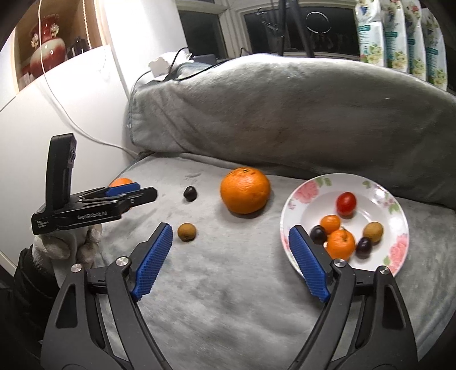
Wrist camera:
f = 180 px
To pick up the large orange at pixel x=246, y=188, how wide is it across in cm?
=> ~7.0 cm
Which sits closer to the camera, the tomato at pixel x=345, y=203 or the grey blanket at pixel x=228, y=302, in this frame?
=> the grey blanket
